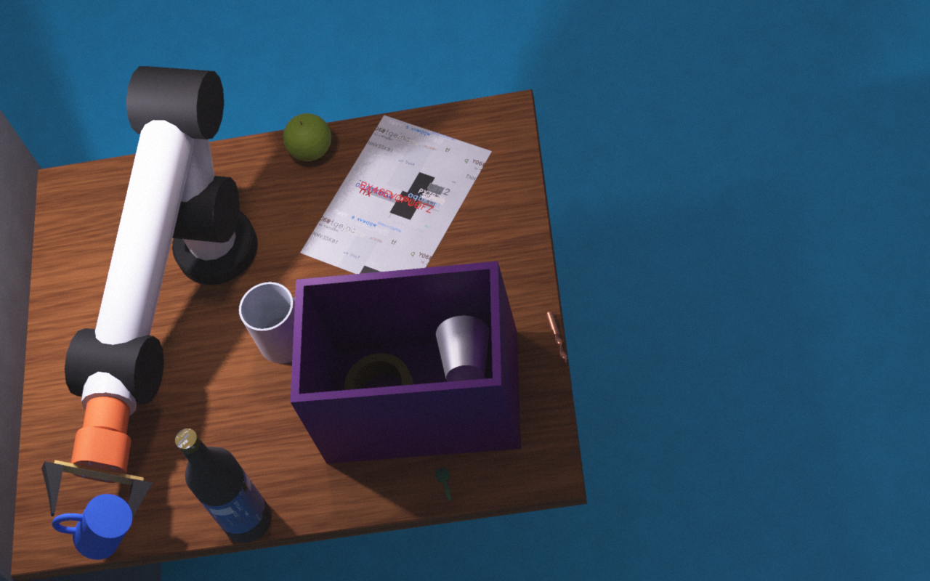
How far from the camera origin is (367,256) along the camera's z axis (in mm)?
2560

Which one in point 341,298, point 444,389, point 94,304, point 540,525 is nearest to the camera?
point 444,389

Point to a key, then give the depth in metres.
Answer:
(443, 479), 2.341 metres

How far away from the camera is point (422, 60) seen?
3632 mm

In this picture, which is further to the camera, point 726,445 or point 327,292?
point 726,445

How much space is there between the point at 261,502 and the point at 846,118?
1695 millimetres

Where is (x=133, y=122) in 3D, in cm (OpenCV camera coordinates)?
(-50.4, -25.6, 237.2)

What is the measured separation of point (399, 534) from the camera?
3.061m

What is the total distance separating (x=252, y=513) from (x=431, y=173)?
2.208ft

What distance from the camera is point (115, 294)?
7.749 feet

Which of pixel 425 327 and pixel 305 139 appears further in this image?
pixel 305 139

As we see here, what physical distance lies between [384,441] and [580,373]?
0.925 metres

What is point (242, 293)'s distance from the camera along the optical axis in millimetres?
2564

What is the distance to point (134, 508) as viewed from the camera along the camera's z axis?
2.284m

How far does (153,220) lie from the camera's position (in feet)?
7.739

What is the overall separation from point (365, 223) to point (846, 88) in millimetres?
1332

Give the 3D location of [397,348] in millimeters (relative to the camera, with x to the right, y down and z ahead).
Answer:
(-106, 91, 2464)

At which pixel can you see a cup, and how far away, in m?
(463, 348), 2.291 m

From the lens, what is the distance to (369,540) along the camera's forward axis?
10.056 ft
